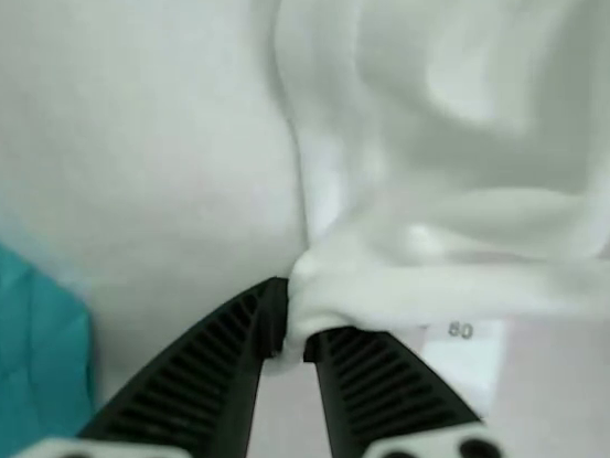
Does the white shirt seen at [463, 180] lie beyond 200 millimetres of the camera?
no
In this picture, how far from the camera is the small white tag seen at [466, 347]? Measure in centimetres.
Somewhere near 12.2 centimetres.
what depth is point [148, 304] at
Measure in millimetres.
Somewhere near 128 millimetres.
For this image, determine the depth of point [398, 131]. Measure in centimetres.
Roughly 11.3 centimetres from the viewpoint.
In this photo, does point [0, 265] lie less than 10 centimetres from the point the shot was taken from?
no
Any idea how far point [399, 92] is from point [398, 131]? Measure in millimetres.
About 9 millimetres, straight-line.
